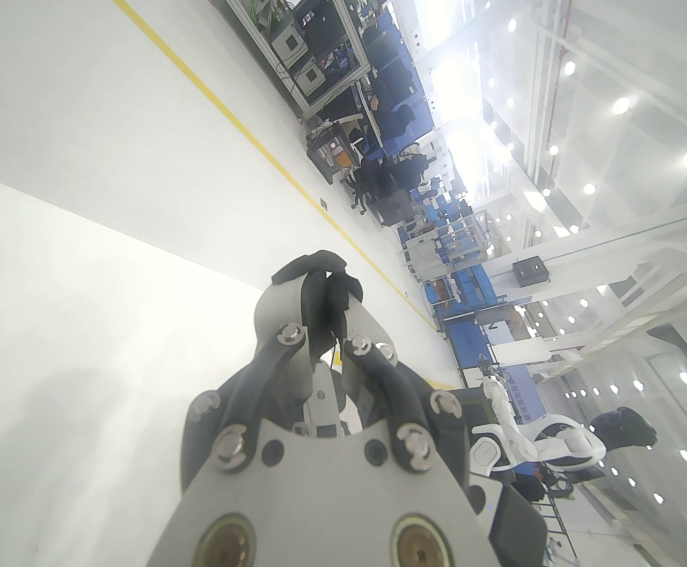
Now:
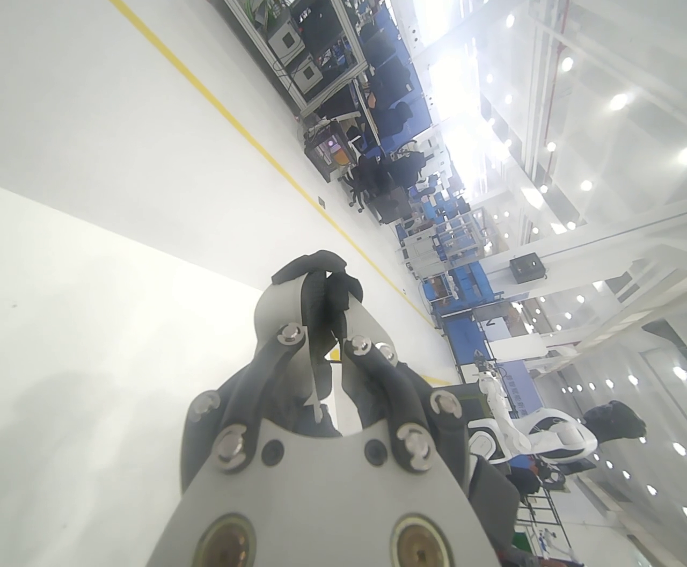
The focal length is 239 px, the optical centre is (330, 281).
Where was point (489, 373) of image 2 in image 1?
[494, 378]
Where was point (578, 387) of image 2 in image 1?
[582, 392]
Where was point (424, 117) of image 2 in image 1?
[426, 120]
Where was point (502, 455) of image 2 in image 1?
[507, 462]
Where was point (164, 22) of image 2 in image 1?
[168, 23]
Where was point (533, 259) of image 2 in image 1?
[536, 262]
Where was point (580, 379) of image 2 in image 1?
[584, 384]
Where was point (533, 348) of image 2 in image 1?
[536, 352]
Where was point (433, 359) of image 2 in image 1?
[436, 362]
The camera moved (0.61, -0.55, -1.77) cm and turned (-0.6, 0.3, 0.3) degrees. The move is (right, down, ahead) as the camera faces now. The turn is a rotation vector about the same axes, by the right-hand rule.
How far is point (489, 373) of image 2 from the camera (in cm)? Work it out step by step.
Same point in image 1: (494, 378)
Lens distortion: small
With the camera's turn undone = (494, 378) rotated by (0.6, -0.3, -0.3) degrees = (492, 374)
Disparity in x = 492 − 489 = 3 px, too small to triangulate
Estimated depth ≈ 159.7 cm
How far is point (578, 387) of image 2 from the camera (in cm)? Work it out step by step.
Same point in image 1: (582, 392)
Lens distortion: small
With the camera's turn undone = (582, 392) rotated by (0.6, -0.3, -0.3) degrees = (579, 387)
Disparity in x = 579 − 578 = 1 px, too small to triangulate
Estimated depth ≈ 748.1 cm
